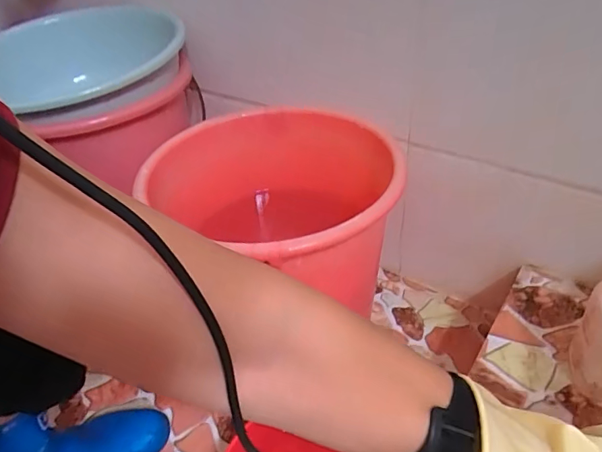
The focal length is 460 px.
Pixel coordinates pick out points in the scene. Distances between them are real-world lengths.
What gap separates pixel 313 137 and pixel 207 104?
0.33m

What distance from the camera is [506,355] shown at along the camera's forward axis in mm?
552

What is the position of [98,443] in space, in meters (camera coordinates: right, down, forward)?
(-0.252, 0.271, 0.581)

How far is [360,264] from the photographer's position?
0.60m

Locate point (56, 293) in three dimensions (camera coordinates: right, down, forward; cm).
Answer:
(-10.1, 2.8, 19.4)

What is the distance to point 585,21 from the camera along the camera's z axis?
34.1 centimetres

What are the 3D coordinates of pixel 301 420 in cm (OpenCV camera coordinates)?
(0.0, 10.5, 24.6)

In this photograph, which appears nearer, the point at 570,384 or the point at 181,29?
the point at 570,384

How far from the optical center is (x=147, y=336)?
20.8 cm

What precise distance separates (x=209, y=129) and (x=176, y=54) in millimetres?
153

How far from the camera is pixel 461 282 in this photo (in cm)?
77.8

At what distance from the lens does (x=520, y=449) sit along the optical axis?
26.7cm

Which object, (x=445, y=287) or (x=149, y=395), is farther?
(x=445, y=287)

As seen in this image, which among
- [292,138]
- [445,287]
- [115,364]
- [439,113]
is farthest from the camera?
[445,287]

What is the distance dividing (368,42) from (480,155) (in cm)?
22.3

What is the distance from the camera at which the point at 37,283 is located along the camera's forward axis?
0.19 m

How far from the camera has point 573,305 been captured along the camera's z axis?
0.60 m

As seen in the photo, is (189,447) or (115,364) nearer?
(115,364)

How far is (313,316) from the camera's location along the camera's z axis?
0.811 ft

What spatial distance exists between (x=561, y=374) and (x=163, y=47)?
744 mm

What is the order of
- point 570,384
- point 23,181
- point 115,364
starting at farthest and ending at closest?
point 570,384, point 115,364, point 23,181

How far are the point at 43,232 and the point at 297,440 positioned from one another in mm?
509

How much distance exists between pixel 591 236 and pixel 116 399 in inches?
28.47
